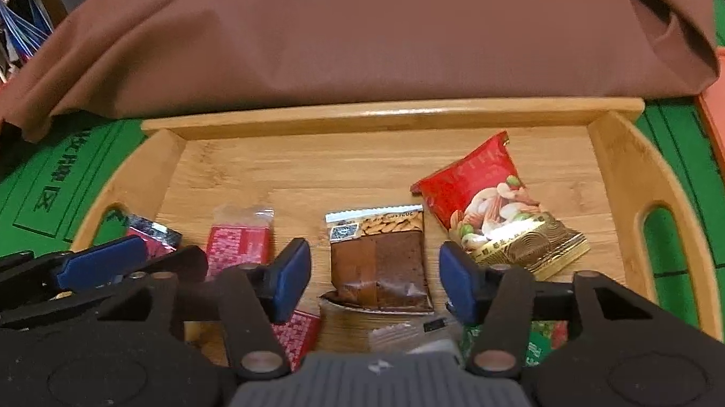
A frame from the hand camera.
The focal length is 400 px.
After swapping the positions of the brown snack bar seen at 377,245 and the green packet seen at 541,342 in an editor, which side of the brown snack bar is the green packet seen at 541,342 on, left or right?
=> left
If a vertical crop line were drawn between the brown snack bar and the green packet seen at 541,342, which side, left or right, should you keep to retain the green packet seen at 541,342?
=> right
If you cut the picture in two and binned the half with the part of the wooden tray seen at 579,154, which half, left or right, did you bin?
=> right
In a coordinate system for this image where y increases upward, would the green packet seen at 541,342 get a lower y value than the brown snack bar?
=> yes
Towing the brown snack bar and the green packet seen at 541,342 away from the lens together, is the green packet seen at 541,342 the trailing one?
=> yes
